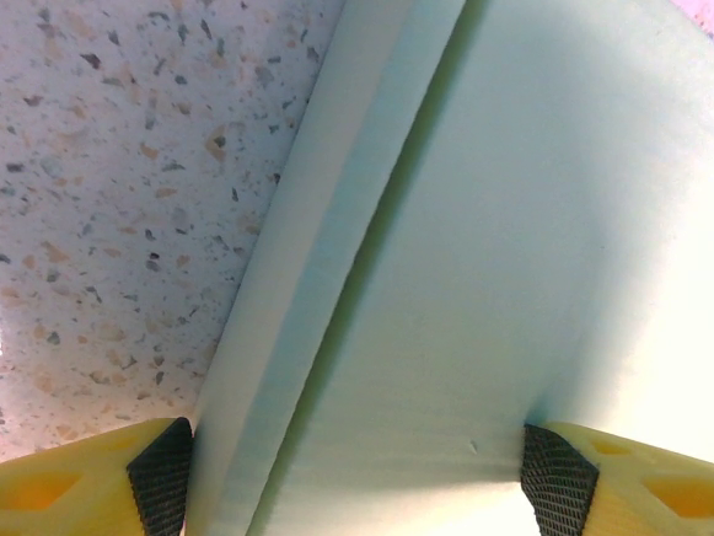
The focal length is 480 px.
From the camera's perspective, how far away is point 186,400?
0.334 ft

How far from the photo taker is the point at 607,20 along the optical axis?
0.271 feet

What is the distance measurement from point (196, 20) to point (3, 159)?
0.126 feet

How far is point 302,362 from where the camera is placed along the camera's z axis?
0.078 metres

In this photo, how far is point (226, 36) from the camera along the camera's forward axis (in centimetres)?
8.2

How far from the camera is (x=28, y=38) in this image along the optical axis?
0.072m

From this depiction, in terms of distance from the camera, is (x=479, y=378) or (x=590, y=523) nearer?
(x=590, y=523)

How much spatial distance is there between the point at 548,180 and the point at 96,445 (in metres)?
0.089

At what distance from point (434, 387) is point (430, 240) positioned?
0.029m

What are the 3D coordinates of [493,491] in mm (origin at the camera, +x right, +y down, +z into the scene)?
(31, 50, 107)

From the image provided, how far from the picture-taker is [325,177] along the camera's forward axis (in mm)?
76

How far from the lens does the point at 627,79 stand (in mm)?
87

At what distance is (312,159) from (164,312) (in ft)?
0.140

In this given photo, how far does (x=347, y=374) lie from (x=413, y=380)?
14 mm

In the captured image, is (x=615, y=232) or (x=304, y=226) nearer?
(x=304, y=226)

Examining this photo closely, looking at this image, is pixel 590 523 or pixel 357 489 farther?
pixel 357 489

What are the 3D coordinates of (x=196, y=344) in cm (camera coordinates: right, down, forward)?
(-3.3, 1.6, 9.8)

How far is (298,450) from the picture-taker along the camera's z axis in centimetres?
8.4

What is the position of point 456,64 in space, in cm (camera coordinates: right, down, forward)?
(1.5, -3.2, 7.4)

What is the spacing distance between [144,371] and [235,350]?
0.022 m

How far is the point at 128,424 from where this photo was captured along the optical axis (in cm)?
9.9
